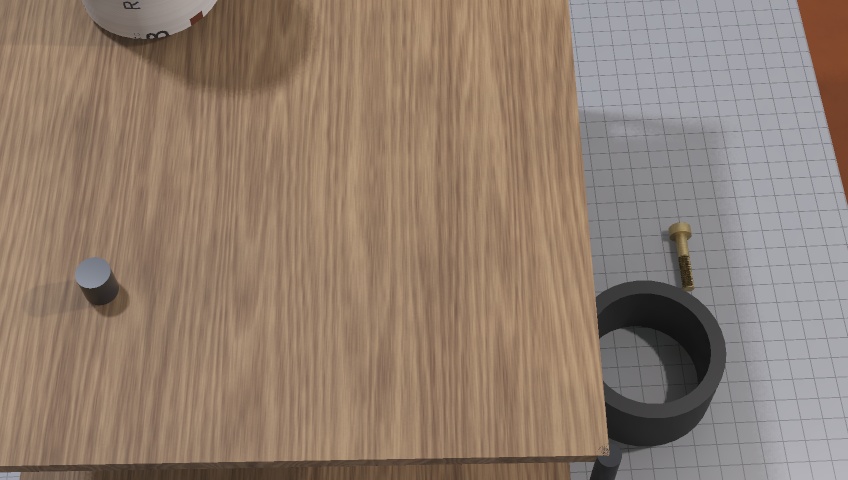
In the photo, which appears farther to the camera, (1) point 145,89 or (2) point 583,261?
(1) point 145,89

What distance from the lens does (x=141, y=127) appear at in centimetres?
56.6

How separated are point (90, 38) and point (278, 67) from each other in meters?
0.09

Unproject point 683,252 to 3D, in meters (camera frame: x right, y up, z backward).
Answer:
(0.178, -0.009, -0.856)

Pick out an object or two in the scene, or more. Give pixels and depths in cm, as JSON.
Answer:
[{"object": "cap", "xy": [97, 281], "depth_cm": 50.9}]

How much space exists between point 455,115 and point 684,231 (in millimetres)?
342

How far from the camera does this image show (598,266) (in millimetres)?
865

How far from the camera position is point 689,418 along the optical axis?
30.47 inches

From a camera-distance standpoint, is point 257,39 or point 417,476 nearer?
point 257,39

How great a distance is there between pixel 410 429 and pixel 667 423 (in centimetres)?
31.8

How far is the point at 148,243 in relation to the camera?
53.6cm

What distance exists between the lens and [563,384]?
50.0cm

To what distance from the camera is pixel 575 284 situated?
0.52 metres

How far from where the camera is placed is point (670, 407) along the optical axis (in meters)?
0.76

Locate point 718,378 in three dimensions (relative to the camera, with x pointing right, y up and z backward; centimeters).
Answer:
(18.1, -8.5, -77.0)

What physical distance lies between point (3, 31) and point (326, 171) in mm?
177

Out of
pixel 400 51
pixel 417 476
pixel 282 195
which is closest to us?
pixel 282 195

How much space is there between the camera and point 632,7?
980 millimetres
